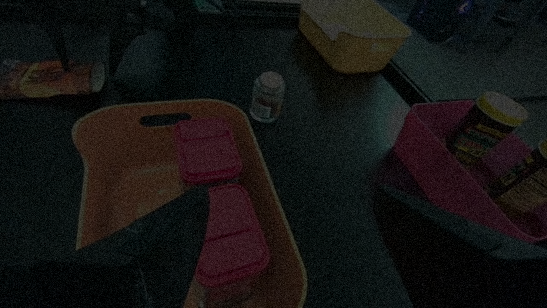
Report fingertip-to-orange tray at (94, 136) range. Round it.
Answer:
8 inches
